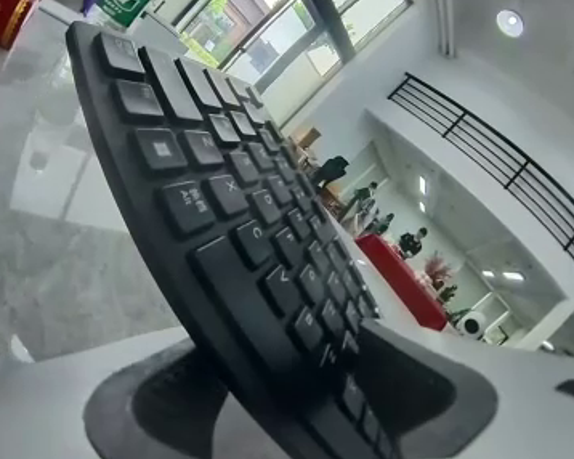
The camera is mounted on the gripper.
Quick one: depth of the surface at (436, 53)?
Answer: ~3.700m
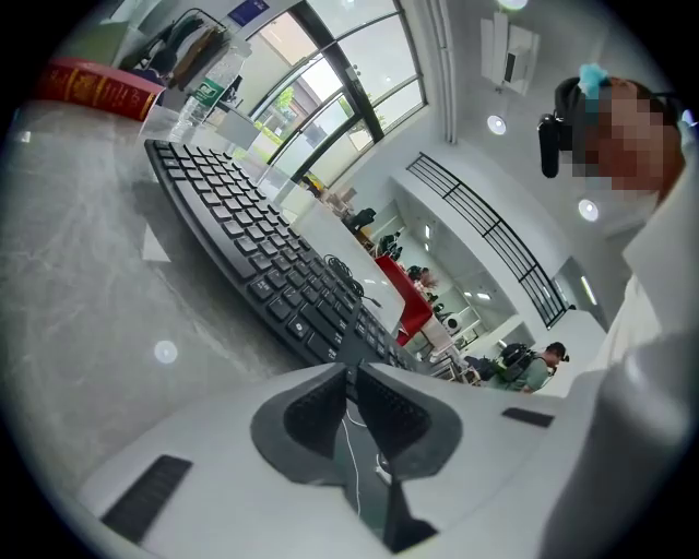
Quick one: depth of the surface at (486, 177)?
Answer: ~3.026m
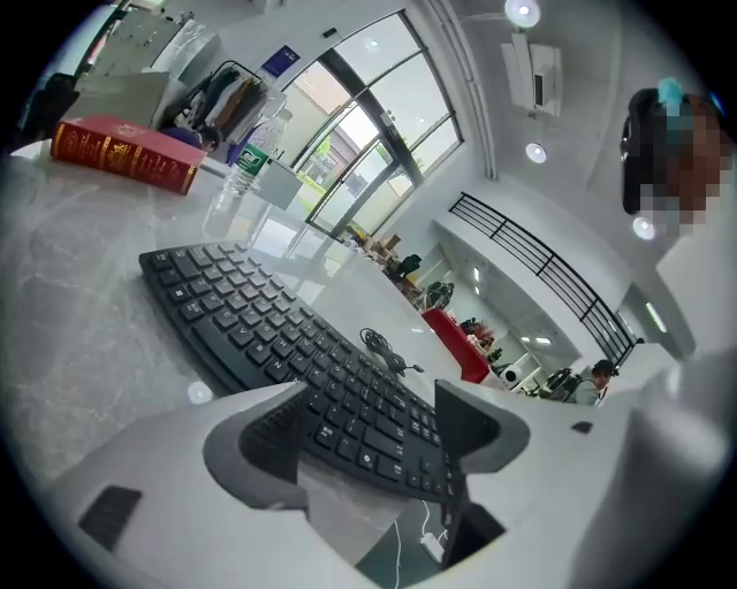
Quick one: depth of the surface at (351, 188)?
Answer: ~3.121m
